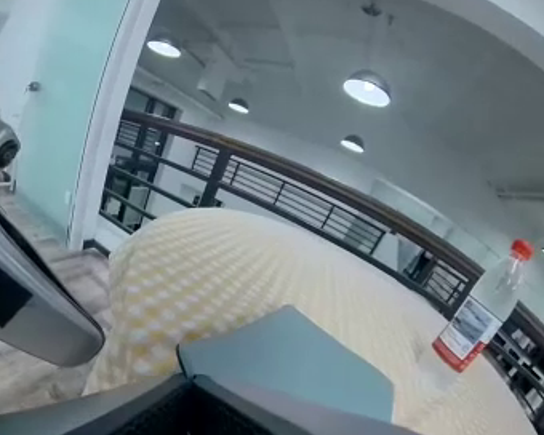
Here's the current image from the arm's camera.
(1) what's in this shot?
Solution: A tilted wrist-camera view of a table with a yellow and white checked cloth, a clear bottle with a red cap and a flat blue-grey object, with dark railings and hanging lamps behind.
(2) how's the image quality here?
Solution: It's evenly lit but a bit soft, with wide-angle distortion and a tilted horizon.
(3) Find out if the spot at [116, 352] is farther than 300 mm from the camera
Answer yes or no.
Solution: No
(4) Out of the spot at [272, 263] and the point at [298, 357], which one is the farther away?
Solution: The spot at [272, 263]
(5) How far back from the lens is the spot at [117, 99]? Report lengths in millimeters.
Solution: 1151 mm
(6) What's the depth of the spot at [288, 277] in this frame? Report lengths in millimeters.
Solution: 396 mm
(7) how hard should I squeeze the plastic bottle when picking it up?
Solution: Gently, it could crumple
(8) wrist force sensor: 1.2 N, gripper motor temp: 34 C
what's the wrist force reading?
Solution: 1.2 N
